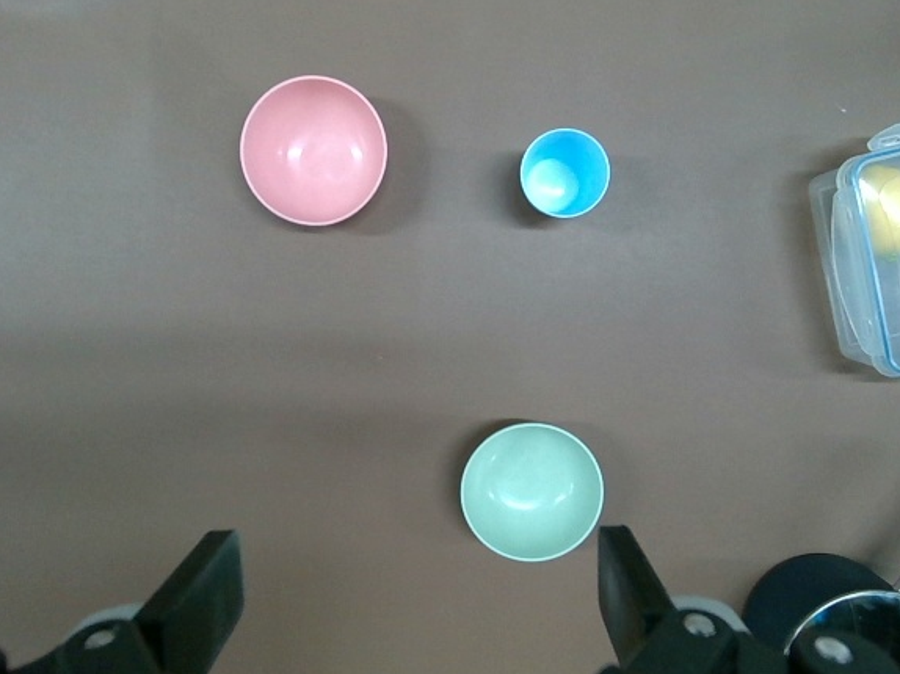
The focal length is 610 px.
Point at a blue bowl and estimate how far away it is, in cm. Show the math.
Pixel: (563, 166)
Edge pixels: (521, 173), (609, 173)
Apparent size = 609 - 521 = 88 px
Physical size ~ 8.5 cm
Depth = focal length * physical size / apparent size = 610 * 8.5 / 88 = 58.9 cm
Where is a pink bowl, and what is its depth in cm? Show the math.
Pixel: (312, 132)
Edge pixels: (313, 76), (313, 224)
Apparent size = 224 - 76 = 148 px
Physical size ~ 13.5 cm
Depth = focal length * physical size / apparent size = 610 * 13.5 / 148 = 55.6 cm
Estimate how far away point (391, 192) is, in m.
0.60
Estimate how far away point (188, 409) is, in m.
0.62
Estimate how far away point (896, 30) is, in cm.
58.2
